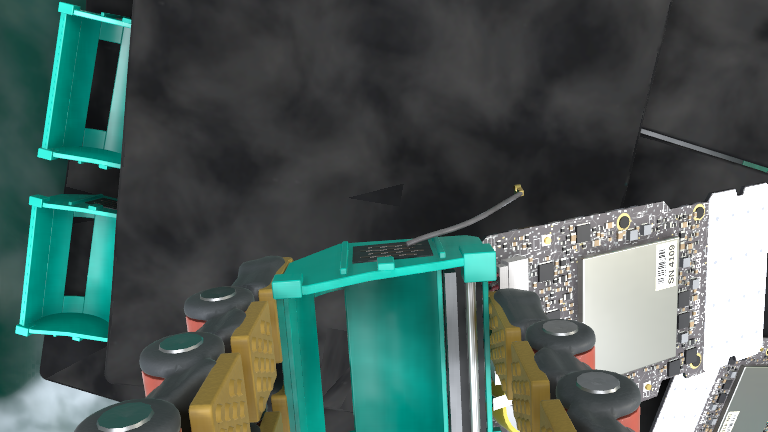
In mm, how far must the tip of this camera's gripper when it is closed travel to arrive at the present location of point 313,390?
30

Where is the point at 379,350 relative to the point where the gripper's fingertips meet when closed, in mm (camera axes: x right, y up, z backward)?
(-4, -2, -27)

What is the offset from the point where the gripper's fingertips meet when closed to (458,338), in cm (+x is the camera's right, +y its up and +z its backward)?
(1.6, 0.4, -1.1)

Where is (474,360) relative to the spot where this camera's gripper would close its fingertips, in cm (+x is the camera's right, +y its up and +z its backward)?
(2.0, -0.2, -1.2)

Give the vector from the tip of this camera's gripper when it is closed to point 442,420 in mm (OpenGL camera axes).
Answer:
(13, -18, -16)

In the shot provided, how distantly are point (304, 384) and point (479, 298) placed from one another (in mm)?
49

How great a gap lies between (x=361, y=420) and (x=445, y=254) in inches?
2.32

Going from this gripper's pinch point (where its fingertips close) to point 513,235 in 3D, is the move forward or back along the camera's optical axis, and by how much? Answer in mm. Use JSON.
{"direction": "forward", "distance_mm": 29}

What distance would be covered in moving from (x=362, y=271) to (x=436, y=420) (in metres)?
0.051

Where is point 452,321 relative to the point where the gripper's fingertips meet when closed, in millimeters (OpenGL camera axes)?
(15, 8, -10)

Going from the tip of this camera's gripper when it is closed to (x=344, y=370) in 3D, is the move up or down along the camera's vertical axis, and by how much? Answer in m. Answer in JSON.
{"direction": "down", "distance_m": 0.041}

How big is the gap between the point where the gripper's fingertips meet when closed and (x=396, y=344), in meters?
0.026

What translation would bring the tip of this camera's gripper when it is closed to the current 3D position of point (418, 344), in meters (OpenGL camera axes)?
(0.007, 0.000, -0.022)

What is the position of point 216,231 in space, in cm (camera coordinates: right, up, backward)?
(-7.8, -0.7, -32.6)

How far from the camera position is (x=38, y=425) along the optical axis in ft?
1.273

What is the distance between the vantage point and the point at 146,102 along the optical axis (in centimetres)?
30.6

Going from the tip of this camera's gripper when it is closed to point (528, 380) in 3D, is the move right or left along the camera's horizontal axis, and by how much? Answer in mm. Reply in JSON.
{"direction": "right", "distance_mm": 25}

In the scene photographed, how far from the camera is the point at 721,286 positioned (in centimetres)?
23.8

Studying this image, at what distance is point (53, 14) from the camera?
34.3cm

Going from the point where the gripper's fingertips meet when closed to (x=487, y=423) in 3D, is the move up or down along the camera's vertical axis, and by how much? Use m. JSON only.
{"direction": "down", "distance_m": 0.020}
